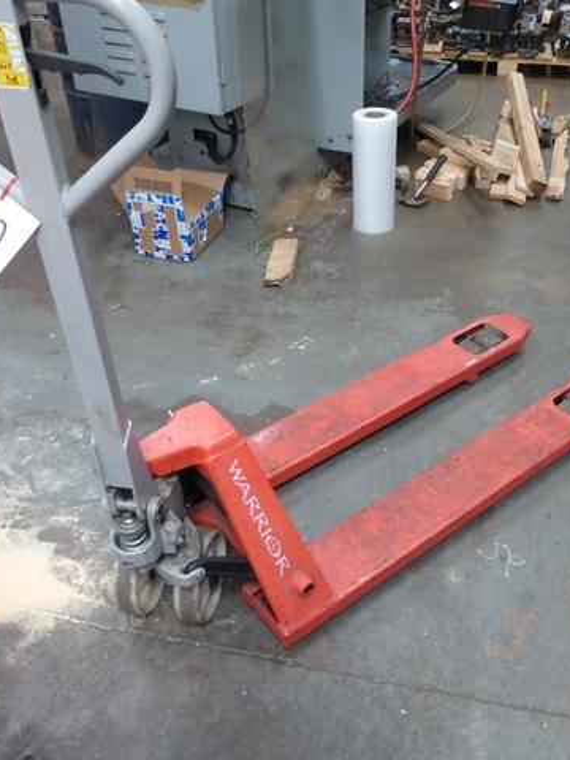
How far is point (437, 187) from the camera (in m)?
3.272
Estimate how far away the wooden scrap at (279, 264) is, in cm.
279.3
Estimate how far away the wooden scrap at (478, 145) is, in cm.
374.8
